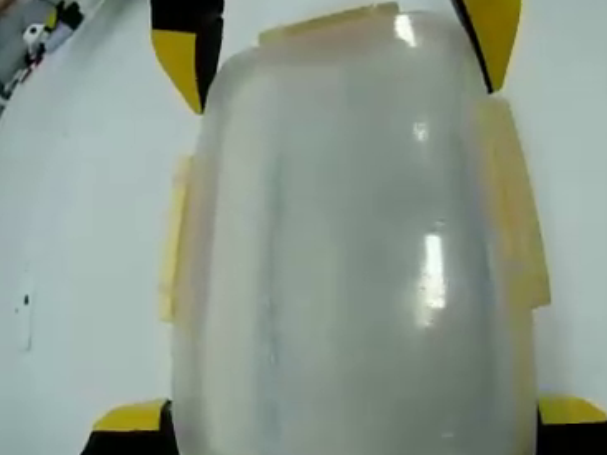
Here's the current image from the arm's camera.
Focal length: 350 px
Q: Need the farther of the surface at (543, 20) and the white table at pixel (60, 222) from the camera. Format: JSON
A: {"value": "white table at pixel (60, 222)"}
